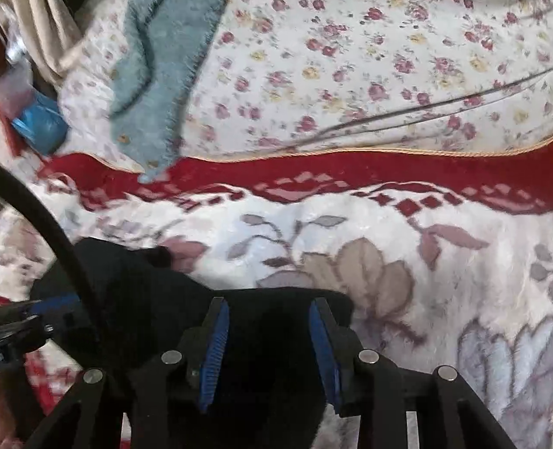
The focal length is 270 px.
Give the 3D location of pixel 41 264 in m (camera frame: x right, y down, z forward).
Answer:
(-0.525, 0.082, 0.426)

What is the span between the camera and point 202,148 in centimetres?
48.5

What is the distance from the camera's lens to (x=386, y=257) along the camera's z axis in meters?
0.212

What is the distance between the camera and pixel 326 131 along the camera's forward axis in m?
0.382

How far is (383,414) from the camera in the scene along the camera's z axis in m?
0.050

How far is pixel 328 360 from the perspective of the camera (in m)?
0.081

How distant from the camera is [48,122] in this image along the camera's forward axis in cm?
75.2

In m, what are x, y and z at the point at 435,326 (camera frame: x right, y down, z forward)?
(0.111, 0.068, 0.152)

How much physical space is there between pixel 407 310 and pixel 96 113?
0.828 meters

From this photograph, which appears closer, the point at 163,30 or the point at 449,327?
the point at 449,327

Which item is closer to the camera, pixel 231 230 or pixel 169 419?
pixel 169 419

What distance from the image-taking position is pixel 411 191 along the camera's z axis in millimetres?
273

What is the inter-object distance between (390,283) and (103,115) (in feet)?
2.494

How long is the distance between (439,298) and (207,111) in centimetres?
45.6

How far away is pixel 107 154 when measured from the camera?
606 millimetres

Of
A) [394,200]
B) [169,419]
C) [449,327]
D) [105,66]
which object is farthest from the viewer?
[105,66]

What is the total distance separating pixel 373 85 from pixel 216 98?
26.6cm

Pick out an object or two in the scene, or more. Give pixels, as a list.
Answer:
- black cable (1, 177)
- pants (141, 290)
